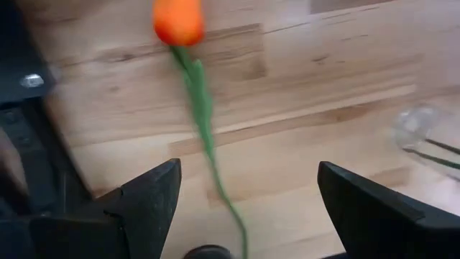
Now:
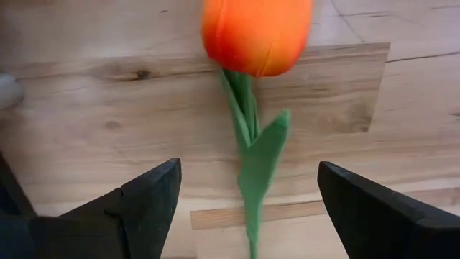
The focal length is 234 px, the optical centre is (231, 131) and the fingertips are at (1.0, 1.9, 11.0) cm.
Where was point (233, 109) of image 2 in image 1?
[181, 71]
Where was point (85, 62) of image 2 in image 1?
[95, 53]
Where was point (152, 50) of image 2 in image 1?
[131, 42]
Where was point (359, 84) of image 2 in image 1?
[248, 49]
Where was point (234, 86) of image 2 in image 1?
[178, 56]
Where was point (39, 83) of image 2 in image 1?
[70, 68]
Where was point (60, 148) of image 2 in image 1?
[85, 107]
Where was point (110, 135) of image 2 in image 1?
[113, 95]
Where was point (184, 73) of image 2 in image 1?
[151, 53]
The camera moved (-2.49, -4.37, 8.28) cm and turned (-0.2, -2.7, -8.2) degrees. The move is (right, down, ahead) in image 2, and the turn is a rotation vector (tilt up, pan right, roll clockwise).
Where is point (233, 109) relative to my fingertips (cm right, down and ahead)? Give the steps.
In image 1: (181, 71)
Lens distortion: small
Without the rotation = (181, 71) rotated by (0.2, 2.7, 8.2) degrees = (201, 65)
Shift in y = 65 - 109 = -44 px
Pixels from centre = 65 - 131 = -66 px
Depth = (focal length * move down - pixels from centre * move ahead) / shift = (234 * (-4.37) - (-66) * 8.28) / (-44) = (-1022.58 - (-546.48)) / (-44) = -476.1 / (-44) = 10.8 cm
Right of the camera = (x - centre x) * depth / focal length = (233 - 231) * 10.8 / 234 = 0.1 cm
Down from the camera = (y - centre y) * depth / focal length = (109 - 131) * 10.8 / 234 = -1.0 cm
From the fingertips = (right, down, depth) - fingertips = (0.1, -1.0, 10.8) - (1.0, 1.9, 11.0) = (-0.9, -2.9, -0.2) cm
Between the fingers? no
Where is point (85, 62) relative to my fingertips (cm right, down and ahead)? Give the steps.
In image 1: (95, 53)
Lens distortion: small
Without the rotation = (95, 53) rotated by (0.2, 2.7, 8.2) degrees = (121, 37)
Shift in x = 121 - 85 = 36 px
Pixels from centre = 121 - 231 = -110 px
Depth = (focal length * move right - pixels from centre * move ahead) / shift = (234 * (-2.49) - (-110) * 8.28) / 36 = (-582.66 - (-910.8)) / 36 = 328.14 / 36 = 9.1 cm
Right of the camera = (x - centre x) * depth / focal length = (85 - 231) * 9.1 / 234 = -5.7 cm
Down from the camera = (y - centre y) * depth / focal length = (62 - 131) * 9.1 / 234 = -2.7 cm
From the fingertips = (right, down, depth) - fingertips = (-5.7, -2.7, 9.1) - (1.0, 1.9, 11.0) = (-6.7, -4.6, -1.9) cm
Between the fingers? no
